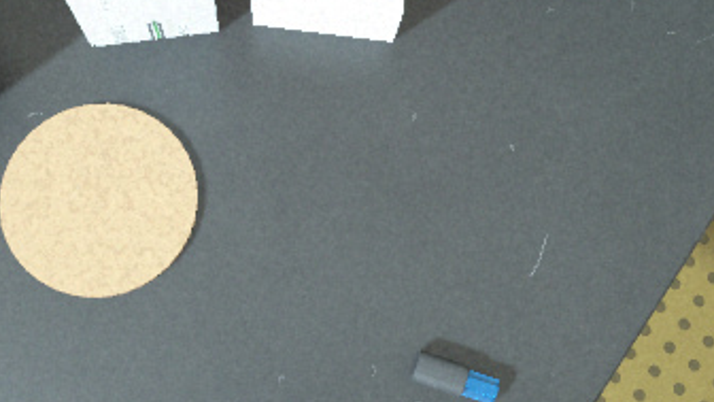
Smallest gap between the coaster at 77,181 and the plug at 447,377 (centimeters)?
12.0
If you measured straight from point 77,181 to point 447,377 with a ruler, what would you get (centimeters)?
19.6
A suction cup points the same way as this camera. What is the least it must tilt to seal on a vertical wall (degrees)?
78
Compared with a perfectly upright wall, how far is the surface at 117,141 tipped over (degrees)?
90
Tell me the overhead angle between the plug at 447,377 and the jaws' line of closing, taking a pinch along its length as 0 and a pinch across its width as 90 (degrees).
22
